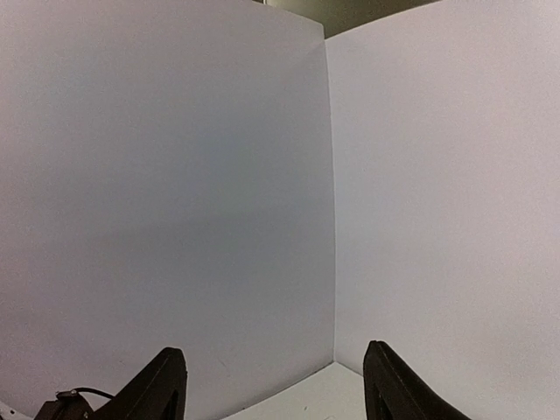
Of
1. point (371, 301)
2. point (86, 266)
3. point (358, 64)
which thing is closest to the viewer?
point (86, 266)

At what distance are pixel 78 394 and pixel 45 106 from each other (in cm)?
42.5

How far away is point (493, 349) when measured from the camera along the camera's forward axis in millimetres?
449

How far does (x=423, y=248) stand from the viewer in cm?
58.0

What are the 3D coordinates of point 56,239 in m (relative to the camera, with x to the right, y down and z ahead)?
(-0.360, 0.048, 0.408)

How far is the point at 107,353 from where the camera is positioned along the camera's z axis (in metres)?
0.465

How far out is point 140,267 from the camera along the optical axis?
0.501m

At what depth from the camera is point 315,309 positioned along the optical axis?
769 mm

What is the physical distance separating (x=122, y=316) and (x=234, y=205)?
31.3cm

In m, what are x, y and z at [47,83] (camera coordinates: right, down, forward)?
(-0.372, -0.209, 0.368)

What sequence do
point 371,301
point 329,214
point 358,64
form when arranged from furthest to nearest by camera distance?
point 329,214 → point 371,301 → point 358,64

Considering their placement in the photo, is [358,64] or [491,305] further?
[358,64]

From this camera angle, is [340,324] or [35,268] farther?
[340,324]

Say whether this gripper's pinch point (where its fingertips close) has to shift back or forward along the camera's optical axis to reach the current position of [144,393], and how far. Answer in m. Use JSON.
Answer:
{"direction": "back", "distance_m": 0.027}

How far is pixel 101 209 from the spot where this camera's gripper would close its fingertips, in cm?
46.5

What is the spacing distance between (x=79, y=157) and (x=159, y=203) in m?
0.167

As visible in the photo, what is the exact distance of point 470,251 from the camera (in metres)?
0.492

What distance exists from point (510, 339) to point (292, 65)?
0.764m

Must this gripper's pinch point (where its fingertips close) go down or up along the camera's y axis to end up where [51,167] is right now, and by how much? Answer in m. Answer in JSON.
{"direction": "up", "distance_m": 0.122}

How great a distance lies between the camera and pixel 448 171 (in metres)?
0.515

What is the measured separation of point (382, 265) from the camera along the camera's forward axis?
2.198ft

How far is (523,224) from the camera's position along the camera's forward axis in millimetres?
401

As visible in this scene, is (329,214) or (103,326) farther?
(329,214)

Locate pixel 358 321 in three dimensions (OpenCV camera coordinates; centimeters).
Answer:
(22.6, 29.7, 74.8)

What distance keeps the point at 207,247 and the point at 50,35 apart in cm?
50.1

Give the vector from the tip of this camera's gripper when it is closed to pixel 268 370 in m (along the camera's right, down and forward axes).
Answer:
(-0.013, 0.351, 0.593)

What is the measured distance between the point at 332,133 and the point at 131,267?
1.863 ft
